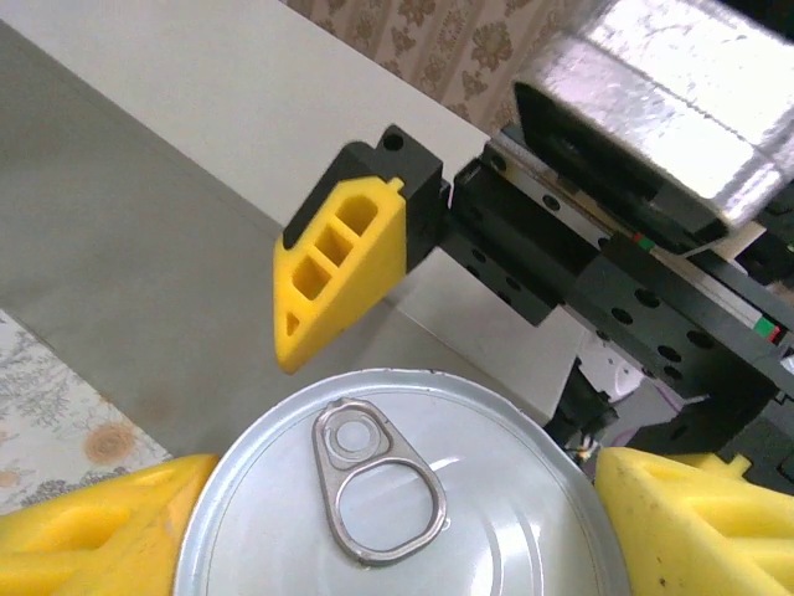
Prompt: Depth reading at the silvery pull-tab lid at (356, 440) (inches)? Round it. Answer in JSON.
Response: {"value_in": 4}

Prompt: What would a ruler say the silvery pull-tab lid at (356, 440) is, lengthwise (inches)? Round it. Answer in JSON.
Response: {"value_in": 1}

